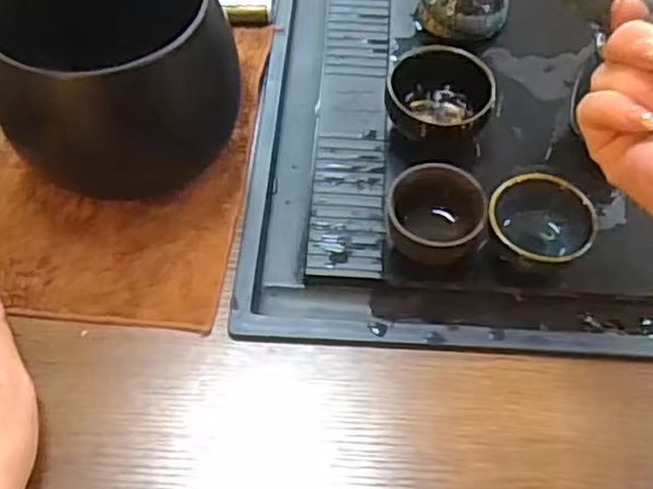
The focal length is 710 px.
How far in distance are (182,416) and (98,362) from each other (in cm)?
5.8

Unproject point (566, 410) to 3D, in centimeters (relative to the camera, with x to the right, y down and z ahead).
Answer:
(13.4, 9.3, 39.6)

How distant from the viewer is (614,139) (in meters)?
0.319

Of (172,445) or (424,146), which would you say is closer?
(172,445)

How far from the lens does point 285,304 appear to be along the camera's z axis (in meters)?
0.454

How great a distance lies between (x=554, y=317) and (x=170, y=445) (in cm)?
25.2

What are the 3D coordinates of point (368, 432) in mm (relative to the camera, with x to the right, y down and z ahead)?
(23, 103, 390)

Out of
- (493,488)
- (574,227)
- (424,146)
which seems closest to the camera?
(493,488)

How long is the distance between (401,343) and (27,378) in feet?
0.677

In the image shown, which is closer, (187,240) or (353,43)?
(187,240)

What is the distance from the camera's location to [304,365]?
414 millimetres

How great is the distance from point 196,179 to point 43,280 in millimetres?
117

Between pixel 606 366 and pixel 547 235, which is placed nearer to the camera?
pixel 606 366

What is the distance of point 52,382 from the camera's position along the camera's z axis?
397 millimetres

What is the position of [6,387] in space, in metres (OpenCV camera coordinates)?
(-0.161, 0.072, 0.359)

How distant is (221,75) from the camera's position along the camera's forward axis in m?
0.449

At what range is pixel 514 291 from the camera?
46.3 centimetres

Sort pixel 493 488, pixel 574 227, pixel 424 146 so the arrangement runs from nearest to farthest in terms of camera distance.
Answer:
1. pixel 493 488
2. pixel 574 227
3. pixel 424 146

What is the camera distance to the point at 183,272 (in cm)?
44.4

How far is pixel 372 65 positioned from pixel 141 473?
13.48 inches

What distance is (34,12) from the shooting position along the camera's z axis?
41.1 centimetres

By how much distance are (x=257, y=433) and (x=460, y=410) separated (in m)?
0.113

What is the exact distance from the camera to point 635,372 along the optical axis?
15.81 inches
